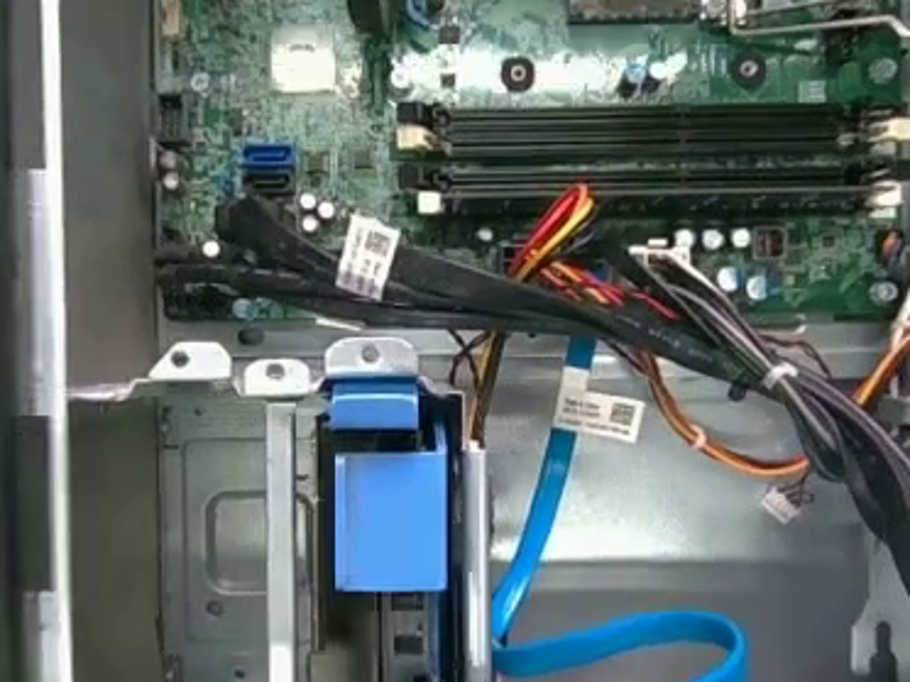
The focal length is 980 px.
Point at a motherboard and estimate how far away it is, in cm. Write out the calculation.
Position in the image: (448, 8)
Edges: (160, 55), (901, 55)
Span in pixels = 901 − 160 = 741 px
Real span ≈ 24.2 cm
Depth = focal length × real span / span in pixels = 980 × 24.2 / 741 = 32.0 cm
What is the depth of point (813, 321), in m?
0.318
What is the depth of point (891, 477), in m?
0.235
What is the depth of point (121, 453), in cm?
29.0
